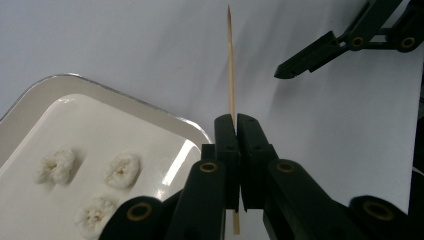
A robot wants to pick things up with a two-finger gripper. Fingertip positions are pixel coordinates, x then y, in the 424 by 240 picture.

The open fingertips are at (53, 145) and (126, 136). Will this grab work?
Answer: No

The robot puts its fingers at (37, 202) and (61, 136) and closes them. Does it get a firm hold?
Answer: Yes

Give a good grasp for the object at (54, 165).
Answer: [[42, 203], [75, 134]]

